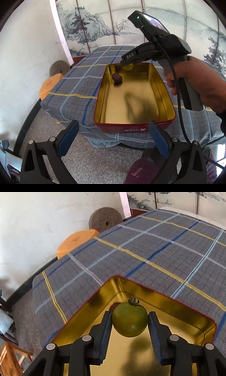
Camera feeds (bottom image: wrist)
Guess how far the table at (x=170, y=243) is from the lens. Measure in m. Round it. 0.29
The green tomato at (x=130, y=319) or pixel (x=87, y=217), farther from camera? pixel (x=87, y=217)
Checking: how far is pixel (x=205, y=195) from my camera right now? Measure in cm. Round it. 54
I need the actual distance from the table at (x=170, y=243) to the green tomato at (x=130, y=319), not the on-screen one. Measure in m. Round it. 0.27
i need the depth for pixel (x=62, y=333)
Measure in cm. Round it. 16
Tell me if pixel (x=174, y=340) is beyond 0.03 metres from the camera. Yes
